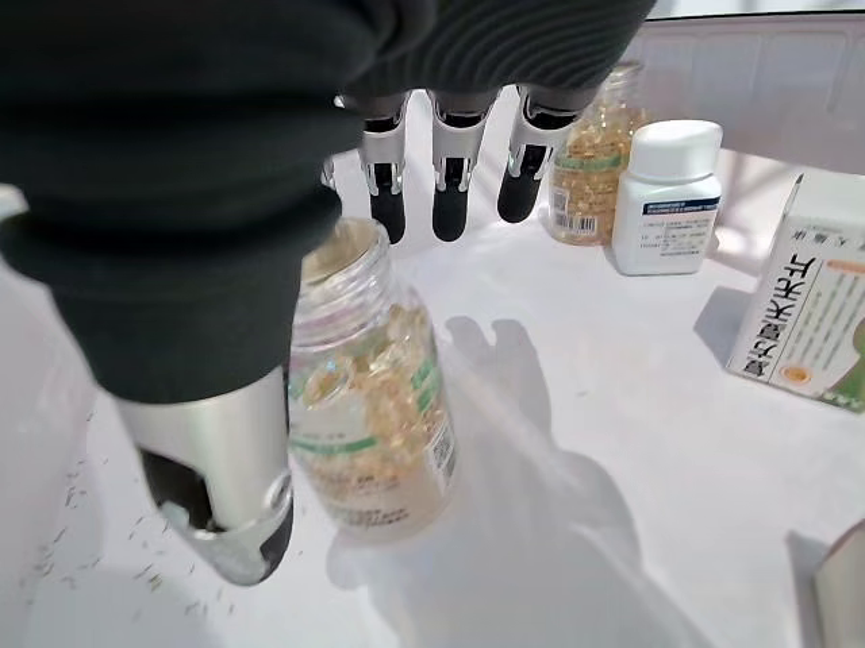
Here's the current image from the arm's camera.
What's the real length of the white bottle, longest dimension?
close to 74 mm
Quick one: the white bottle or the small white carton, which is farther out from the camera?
The white bottle is deeper.
